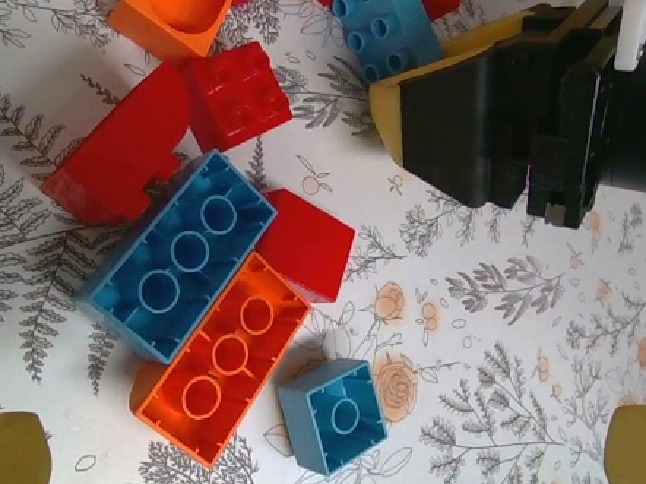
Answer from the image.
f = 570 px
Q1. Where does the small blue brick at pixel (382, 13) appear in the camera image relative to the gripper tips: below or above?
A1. The small blue brick at pixel (382, 13) appears above the gripper tips in the camera image.

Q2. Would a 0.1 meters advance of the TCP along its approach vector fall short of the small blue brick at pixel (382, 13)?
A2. Yep.

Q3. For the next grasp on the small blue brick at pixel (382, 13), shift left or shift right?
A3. Confirmed: right.

